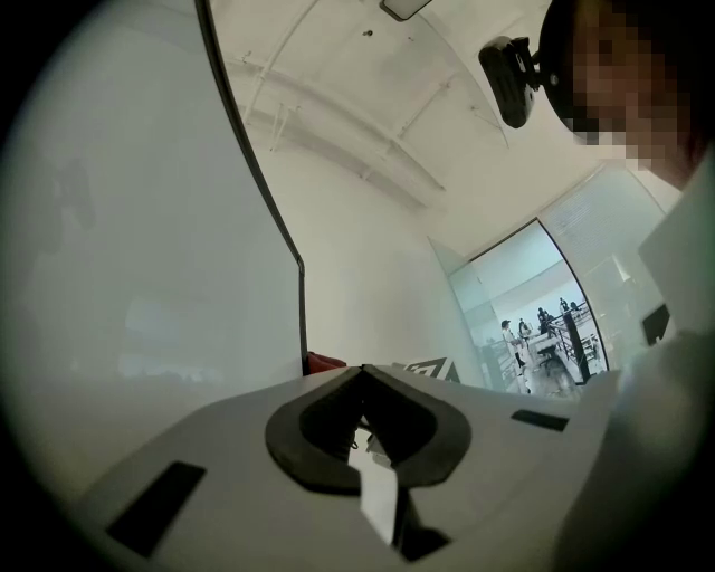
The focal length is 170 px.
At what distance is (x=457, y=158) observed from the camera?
1.79m

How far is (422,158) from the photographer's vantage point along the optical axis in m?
1.82

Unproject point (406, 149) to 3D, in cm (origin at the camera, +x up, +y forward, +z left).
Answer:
(165.8, 169.0, -57.0)

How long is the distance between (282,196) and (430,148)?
191.5cm

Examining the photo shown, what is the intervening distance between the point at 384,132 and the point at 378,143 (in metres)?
0.15

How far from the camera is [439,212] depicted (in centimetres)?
218.4

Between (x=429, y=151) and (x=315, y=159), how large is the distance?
142.8 cm

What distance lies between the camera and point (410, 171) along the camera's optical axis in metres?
1.99

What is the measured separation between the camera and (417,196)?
2.23m

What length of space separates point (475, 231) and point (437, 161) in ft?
3.55

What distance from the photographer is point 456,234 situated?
6.718 feet

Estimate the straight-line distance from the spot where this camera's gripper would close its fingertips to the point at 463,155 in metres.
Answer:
2.84

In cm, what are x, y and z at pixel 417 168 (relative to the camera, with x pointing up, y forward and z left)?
(157.8, 194.4, -78.2)

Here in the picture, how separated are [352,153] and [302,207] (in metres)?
1.01

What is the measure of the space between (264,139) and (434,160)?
2.06 m

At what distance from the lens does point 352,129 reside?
1406mm

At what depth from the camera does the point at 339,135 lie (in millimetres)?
1400

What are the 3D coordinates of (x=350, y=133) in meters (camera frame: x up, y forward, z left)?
(1.557, 1.386, 0.093)

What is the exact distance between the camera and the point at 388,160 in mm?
1761

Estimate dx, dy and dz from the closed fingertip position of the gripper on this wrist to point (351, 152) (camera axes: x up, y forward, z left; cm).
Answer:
(153.3, 148.7, 9.6)
